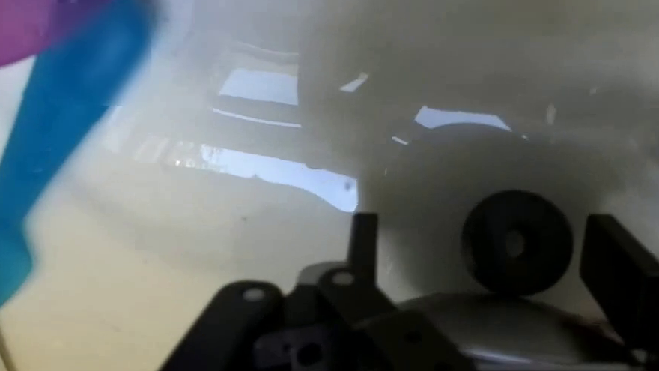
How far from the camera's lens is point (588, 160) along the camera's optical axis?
153 mm

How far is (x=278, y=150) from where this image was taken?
163 millimetres

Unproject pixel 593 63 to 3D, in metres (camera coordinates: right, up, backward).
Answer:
(0.069, 0.032, -0.137)

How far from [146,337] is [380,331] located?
0.476ft

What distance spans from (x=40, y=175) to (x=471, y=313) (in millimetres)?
135

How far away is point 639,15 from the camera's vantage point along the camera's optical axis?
13.0 centimetres

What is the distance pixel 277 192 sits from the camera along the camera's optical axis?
0.17 meters

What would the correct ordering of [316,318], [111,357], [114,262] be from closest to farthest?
[316,318] → [114,262] → [111,357]

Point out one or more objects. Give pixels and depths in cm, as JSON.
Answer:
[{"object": "black round knob", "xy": [532, 246], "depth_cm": 16.1}]

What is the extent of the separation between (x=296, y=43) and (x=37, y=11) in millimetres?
57

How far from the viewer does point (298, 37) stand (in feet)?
0.47

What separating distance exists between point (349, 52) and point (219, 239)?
0.08m

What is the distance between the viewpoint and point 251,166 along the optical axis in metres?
0.17

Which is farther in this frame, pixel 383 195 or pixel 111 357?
pixel 111 357

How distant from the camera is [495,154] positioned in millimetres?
155

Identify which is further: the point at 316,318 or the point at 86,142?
the point at 86,142

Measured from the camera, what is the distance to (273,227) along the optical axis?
17.9 cm

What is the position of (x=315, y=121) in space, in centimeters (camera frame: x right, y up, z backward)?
(-0.4, 1.8, -15.7)
